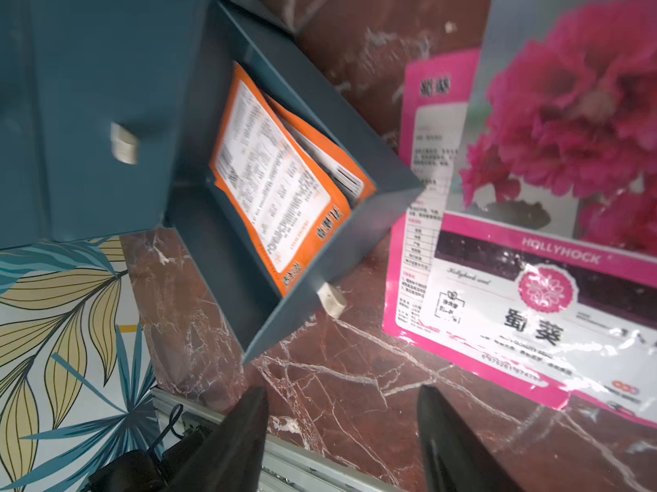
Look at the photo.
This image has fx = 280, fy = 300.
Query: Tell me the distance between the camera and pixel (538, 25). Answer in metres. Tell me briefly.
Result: The distance between the lens and pixel (538, 25) is 0.122m.
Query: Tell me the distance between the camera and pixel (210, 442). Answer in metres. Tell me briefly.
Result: The distance between the lens and pixel (210, 442) is 0.071m.
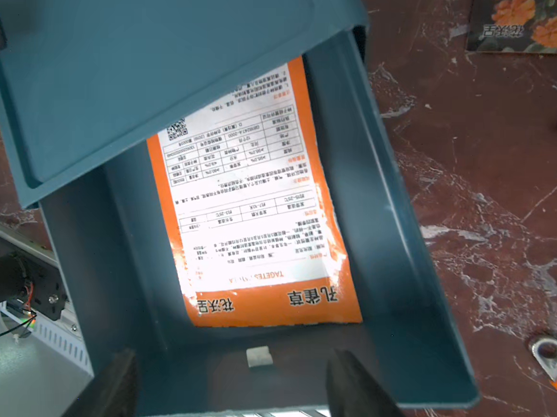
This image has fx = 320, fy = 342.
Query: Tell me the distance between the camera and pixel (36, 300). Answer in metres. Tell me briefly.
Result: The distance between the lens and pixel (36, 300) is 0.465m.
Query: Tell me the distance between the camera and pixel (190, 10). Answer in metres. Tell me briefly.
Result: The distance between the lens and pixel (190, 10) is 0.125m.
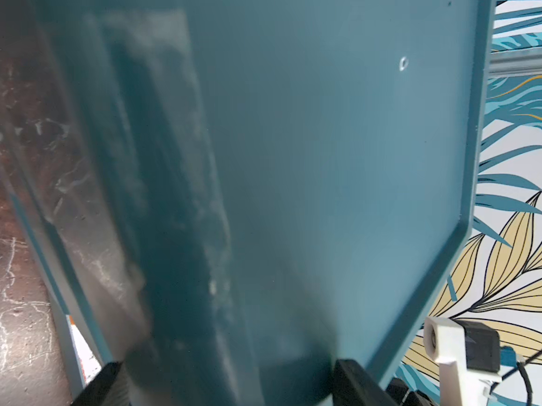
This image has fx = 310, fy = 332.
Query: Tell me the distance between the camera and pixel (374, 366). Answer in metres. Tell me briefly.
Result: The distance between the lens and pixel (374, 366) is 0.133m.
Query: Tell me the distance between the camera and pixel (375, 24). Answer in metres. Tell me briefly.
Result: The distance between the lens and pixel (375, 24) is 0.090m.
